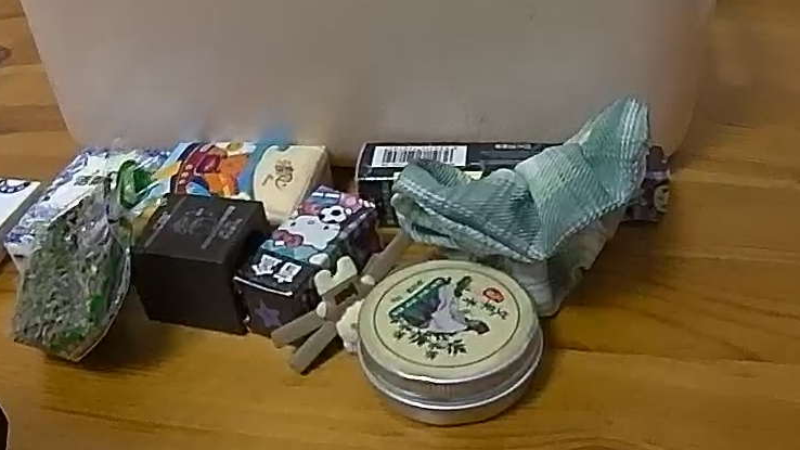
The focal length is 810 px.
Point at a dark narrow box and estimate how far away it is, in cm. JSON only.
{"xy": [191, 253], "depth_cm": 24.0}
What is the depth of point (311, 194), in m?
0.274
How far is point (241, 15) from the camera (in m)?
0.266
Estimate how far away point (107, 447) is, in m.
0.221
